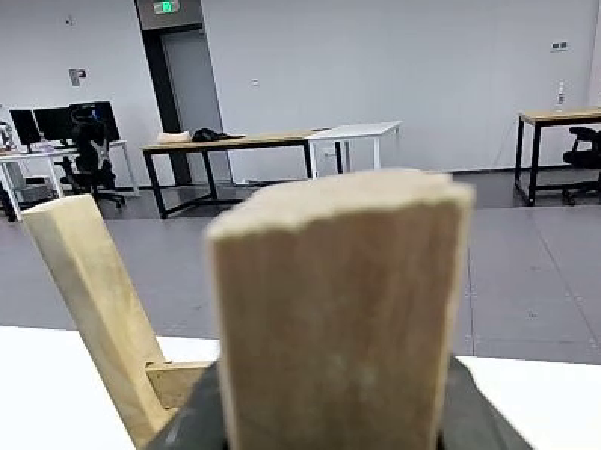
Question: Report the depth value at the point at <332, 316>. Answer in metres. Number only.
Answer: 0.052

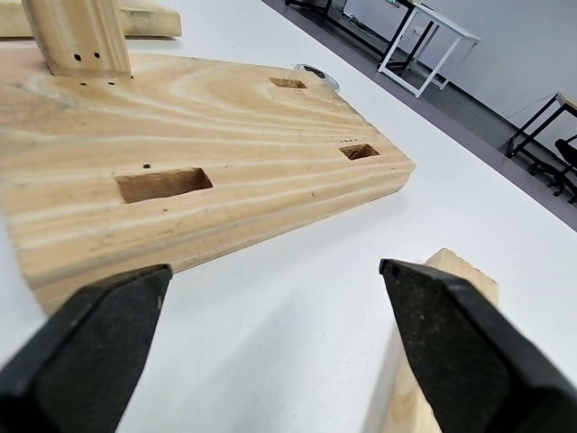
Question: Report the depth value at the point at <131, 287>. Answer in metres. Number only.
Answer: 0.075

